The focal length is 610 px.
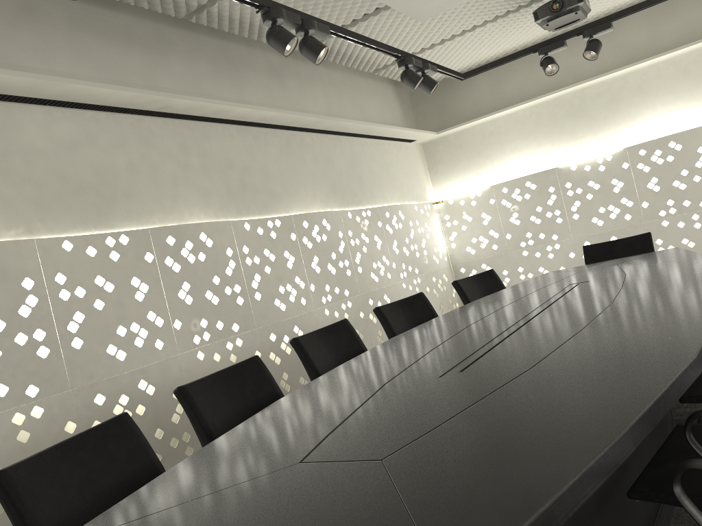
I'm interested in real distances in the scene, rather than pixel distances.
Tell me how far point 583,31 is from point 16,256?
339 centimetres

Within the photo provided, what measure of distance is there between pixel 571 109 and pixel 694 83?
3.16 feet

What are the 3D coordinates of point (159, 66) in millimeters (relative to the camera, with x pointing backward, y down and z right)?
(-3413, -1107, -1076)

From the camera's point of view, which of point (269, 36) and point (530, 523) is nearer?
point (530, 523)

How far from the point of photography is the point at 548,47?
3883mm

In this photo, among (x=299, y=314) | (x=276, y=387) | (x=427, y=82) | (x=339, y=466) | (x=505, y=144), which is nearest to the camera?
(x=339, y=466)

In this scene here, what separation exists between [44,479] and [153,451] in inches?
12.4

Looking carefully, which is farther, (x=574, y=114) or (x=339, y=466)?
(x=574, y=114)

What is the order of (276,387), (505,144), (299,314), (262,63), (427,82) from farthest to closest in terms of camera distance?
(505,144) > (262,63) > (299,314) > (427,82) > (276,387)

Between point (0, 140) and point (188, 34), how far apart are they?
148cm

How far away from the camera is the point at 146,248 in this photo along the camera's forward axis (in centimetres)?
301

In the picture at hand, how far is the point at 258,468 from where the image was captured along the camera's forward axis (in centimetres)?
115

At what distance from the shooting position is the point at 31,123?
270 centimetres

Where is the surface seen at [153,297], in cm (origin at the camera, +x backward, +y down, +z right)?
(-299, 17, -97)

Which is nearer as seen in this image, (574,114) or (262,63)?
(262,63)

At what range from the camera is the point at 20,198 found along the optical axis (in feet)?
8.50

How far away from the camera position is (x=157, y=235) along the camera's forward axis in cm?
308

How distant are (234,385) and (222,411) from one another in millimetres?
130

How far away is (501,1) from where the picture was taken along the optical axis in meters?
4.14

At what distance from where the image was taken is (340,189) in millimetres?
4738

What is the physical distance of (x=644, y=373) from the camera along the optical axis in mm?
1168

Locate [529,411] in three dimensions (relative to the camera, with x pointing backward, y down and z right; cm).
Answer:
(-110, 27, 32)

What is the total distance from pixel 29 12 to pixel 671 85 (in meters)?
4.68
